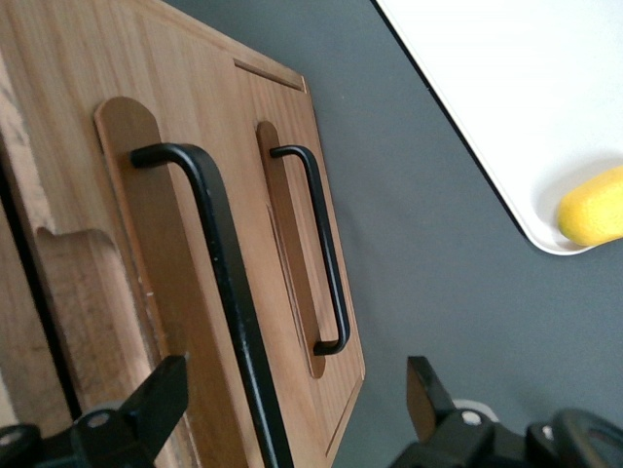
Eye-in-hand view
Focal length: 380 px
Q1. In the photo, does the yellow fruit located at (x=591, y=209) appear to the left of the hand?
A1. nope

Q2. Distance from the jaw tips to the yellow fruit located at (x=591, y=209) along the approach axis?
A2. Measured along the approach axis, the fingertips are short of the yellow fruit located at (x=591, y=209) by 0.150 metres.

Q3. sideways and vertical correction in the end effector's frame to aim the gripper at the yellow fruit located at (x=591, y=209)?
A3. The alignment correction needed for the yellow fruit located at (x=591, y=209) in the gripper frame is 0.228 metres to the right and 0.055 metres up.

